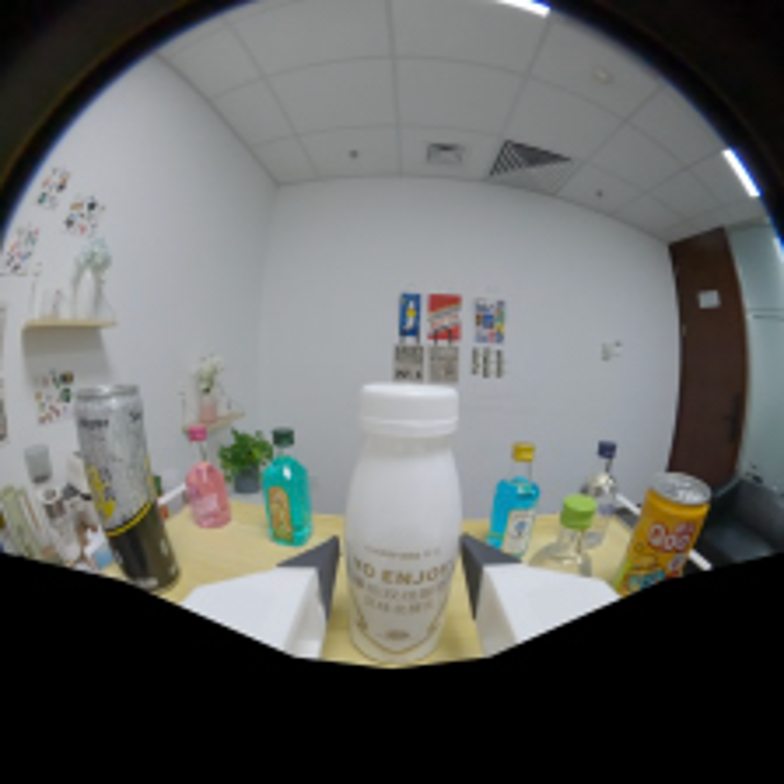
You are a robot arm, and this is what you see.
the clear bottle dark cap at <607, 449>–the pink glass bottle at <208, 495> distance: 35.6 centimetres.
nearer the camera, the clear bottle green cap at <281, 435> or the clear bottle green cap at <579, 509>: The clear bottle green cap at <579, 509>.
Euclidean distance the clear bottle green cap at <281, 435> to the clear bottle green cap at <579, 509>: 21.0 centimetres.
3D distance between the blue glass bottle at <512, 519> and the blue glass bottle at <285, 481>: 18.1 centimetres.
